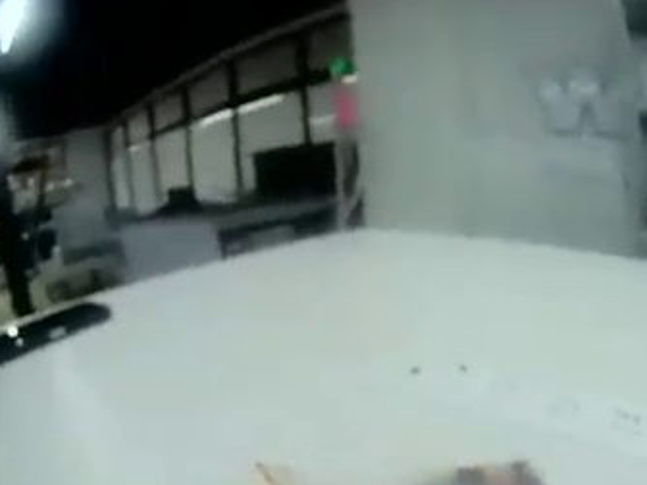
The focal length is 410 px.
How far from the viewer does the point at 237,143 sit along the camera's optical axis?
4.109 metres

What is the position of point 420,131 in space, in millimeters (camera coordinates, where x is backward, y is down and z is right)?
(-2404, -694, 590)

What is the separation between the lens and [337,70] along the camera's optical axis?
3.406 meters

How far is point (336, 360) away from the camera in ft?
0.951

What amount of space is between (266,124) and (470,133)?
2221mm

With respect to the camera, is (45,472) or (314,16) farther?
(314,16)

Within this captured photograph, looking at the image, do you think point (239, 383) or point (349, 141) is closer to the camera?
point (239, 383)

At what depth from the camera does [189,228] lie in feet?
6.842

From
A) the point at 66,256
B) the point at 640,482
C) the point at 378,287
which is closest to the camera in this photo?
the point at 640,482

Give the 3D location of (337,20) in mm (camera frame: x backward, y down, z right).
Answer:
(-3295, -2028, 143)

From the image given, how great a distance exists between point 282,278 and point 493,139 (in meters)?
2.076

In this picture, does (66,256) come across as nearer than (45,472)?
No

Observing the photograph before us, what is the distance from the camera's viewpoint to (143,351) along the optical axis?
324 mm

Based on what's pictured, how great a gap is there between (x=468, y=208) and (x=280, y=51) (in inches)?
98.40

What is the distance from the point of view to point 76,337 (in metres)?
0.362

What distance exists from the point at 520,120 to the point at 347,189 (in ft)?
3.918

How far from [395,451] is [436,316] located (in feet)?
0.692

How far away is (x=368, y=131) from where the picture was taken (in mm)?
2579

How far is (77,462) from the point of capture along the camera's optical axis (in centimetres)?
16.7

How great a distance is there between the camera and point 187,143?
175.77 inches

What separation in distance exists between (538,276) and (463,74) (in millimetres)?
2077

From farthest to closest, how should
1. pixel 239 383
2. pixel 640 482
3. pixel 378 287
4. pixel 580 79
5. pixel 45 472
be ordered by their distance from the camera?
1. pixel 580 79
2. pixel 378 287
3. pixel 239 383
4. pixel 45 472
5. pixel 640 482

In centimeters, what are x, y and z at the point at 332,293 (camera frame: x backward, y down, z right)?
(-47.1, 5.9, 1.0)
